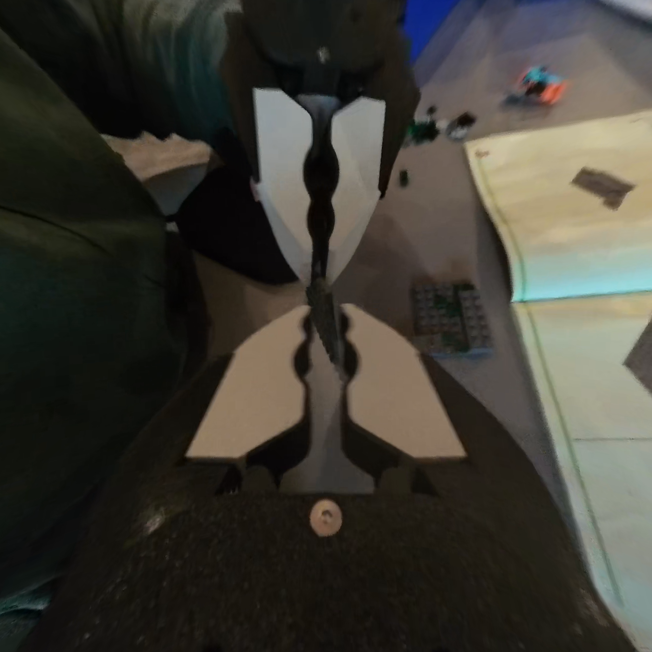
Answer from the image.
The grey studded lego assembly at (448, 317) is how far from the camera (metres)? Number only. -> 0.22
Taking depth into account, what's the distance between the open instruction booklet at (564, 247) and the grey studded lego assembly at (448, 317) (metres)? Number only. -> 0.10
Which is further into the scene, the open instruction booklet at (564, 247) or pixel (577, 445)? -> open instruction booklet at (564, 247)
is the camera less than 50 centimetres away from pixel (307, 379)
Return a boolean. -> true
